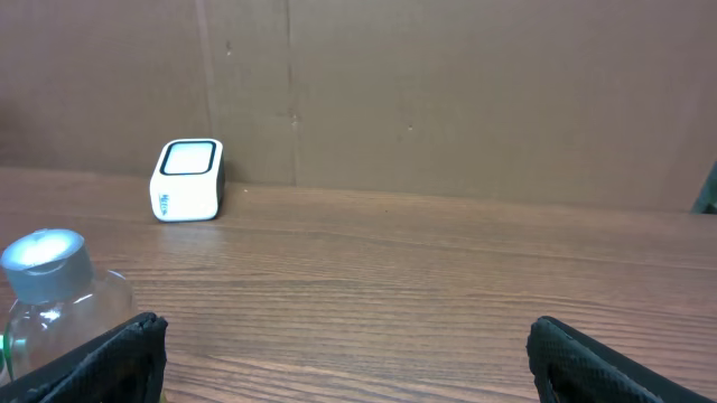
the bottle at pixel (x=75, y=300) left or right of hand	left
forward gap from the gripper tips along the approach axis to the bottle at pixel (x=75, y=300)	0.069 metres
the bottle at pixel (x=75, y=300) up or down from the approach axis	down
